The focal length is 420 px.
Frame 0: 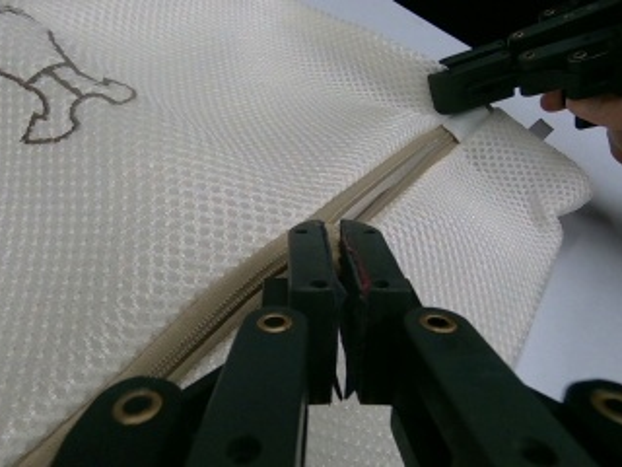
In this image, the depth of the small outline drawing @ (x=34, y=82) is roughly 177 mm.
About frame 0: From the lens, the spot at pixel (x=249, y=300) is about 132 mm away.
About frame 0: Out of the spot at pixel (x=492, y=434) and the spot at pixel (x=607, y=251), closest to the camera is the spot at pixel (x=492, y=434).
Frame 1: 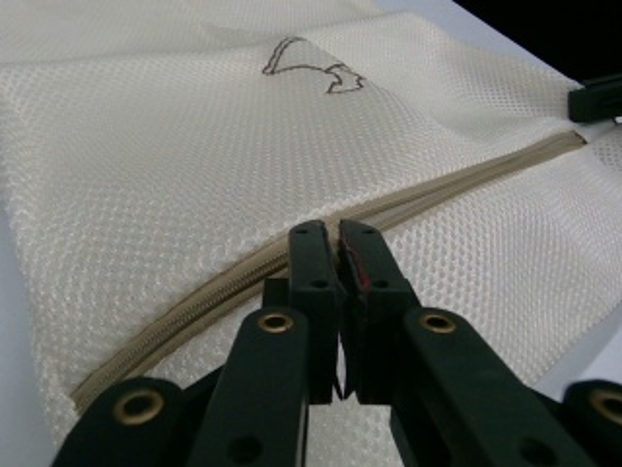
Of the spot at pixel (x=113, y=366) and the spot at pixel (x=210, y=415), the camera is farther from the spot at pixel (x=113, y=366).
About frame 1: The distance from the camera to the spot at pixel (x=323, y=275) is 84 mm.
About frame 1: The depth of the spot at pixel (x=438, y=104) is 332 mm.
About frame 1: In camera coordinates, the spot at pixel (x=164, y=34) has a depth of 288 mm.
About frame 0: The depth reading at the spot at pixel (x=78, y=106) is 178 mm.
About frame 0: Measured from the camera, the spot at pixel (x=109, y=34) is 216 mm away.
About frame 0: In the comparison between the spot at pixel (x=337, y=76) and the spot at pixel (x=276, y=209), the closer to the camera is the spot at pixel (x=276, y=209).
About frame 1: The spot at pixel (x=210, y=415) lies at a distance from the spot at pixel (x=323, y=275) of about 38 mm.
